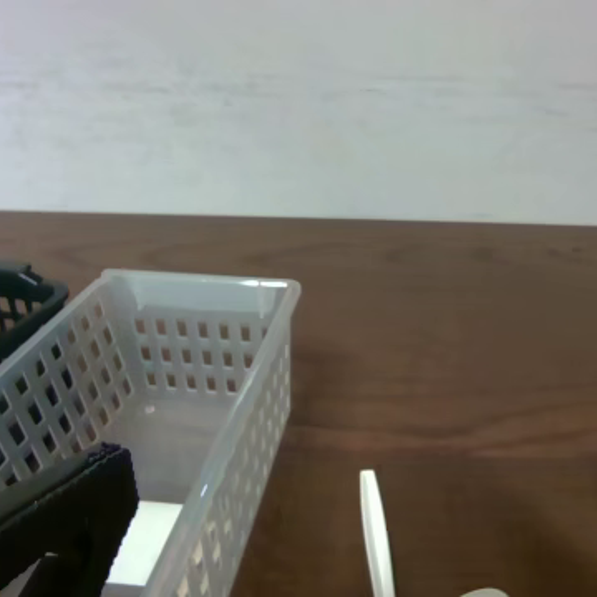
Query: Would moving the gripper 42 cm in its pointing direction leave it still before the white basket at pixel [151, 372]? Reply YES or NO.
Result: NO
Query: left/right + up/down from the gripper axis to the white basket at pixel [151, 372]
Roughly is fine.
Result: You'd move 6 in left and 5 in down.
